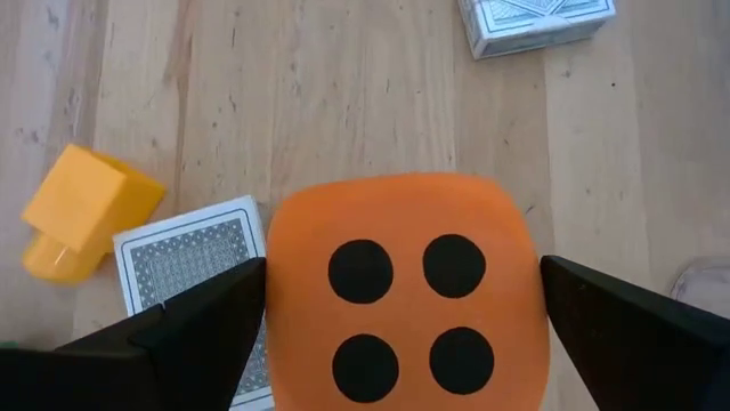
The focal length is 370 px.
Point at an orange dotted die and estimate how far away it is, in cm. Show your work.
Pixel: (406, 317)
Endpoints: (267, 292), (542, 292)
Span in the image = 542 - 267 = 275 px
True span: about 7.7 cm
Depth = focal length * true span / span in the image = 370 * 7.7 / 275 = 10.4 cm
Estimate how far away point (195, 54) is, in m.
0.194
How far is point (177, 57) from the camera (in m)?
0.193
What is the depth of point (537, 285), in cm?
10.2
